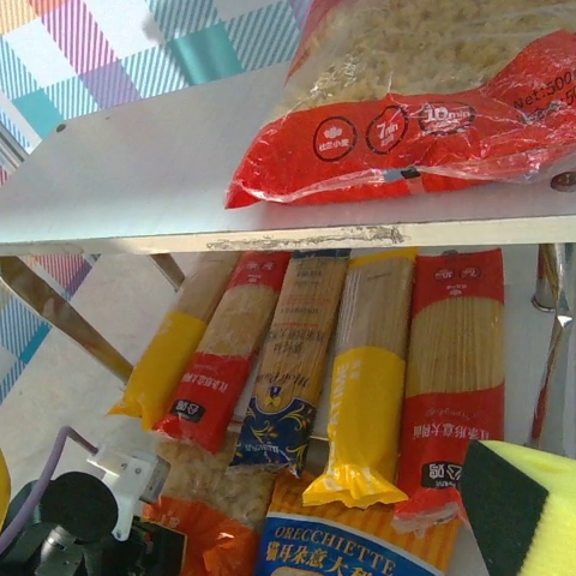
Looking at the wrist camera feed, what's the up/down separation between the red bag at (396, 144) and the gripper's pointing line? 39 mm up.
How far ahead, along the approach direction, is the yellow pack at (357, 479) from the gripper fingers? 209 mm.
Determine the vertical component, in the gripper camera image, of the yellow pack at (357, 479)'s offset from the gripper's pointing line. 237 mm down.
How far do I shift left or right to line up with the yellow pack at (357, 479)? 104 mm to the right.
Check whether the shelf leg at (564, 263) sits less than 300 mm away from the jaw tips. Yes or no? Yes.
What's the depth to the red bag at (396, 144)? 206 mm.
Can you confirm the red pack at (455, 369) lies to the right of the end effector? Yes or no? Yes.
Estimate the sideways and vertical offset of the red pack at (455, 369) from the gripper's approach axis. 201 mm to the right and 177 mm down.
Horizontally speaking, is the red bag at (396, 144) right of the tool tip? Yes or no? Yes.
